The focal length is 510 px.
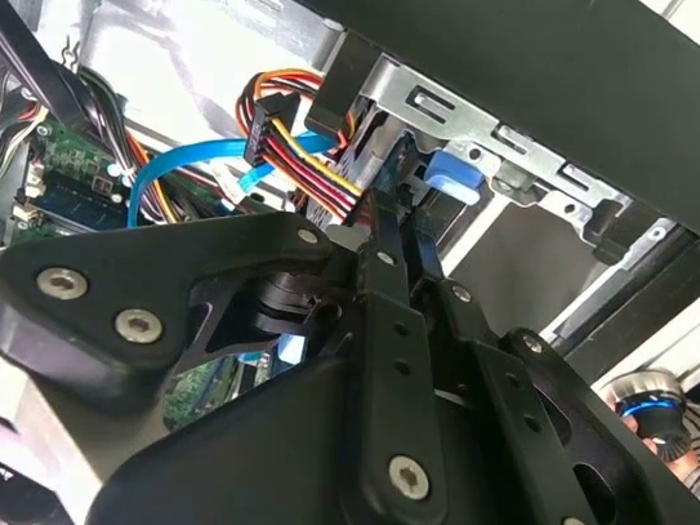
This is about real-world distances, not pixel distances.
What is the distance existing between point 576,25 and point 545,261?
113 millimetres

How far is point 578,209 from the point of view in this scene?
0.15 meters

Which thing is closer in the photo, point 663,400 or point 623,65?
point 623,65

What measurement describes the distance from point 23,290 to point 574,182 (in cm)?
12.8

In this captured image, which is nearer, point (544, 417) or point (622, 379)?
point (544, 417)

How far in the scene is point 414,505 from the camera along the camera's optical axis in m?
0.06

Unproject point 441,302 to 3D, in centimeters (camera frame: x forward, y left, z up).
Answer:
(12.5, -2.2, -1.0)

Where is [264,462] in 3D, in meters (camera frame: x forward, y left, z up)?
(0.068, 0.011, -0.026)

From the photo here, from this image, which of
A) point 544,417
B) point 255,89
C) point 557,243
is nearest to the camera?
point 544,417

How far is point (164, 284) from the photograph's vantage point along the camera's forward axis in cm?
8.3

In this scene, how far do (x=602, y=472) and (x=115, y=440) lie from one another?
89mm

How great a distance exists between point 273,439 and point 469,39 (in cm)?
9.3

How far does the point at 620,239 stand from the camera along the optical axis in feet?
0.49

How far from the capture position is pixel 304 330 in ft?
0.37

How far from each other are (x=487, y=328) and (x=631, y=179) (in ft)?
0.18

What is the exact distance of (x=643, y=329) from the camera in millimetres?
161

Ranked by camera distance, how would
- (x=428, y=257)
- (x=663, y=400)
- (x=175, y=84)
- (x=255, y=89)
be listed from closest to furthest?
(x=428, y=257) < (x=255, y=89) < (x=175, y=84) < (x=663, y=400)

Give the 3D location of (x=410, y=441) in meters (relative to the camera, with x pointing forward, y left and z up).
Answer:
(0.071, -0.008, -0.025)

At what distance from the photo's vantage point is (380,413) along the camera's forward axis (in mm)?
73

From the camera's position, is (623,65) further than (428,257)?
No

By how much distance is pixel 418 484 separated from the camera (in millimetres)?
66

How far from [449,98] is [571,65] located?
29 millimetres

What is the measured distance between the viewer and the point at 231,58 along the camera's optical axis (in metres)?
0.28
